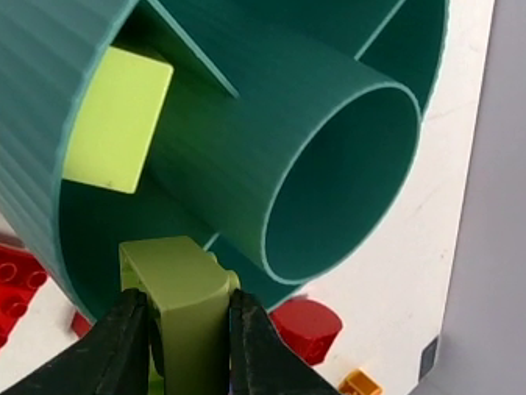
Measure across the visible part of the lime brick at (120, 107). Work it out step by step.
Actual span ≈ 3.1 cm
Edges: (95, 186), (137, 55)
Apparent span = √((137 − 95)² + (186 − 55)²) = 138 px
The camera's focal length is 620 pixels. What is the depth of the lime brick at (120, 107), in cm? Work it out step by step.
Depth = focal length × actual span / apparent span = 620 × 3.1 / 138 = 13.9 cm
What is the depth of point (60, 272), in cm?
15.1
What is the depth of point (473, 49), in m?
0.426
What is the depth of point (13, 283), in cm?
24.5
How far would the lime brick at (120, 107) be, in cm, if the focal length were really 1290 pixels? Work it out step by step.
Depth = focal length × actual span / apparent span = 1290 × 3.1 / 138 = 29.0 cm
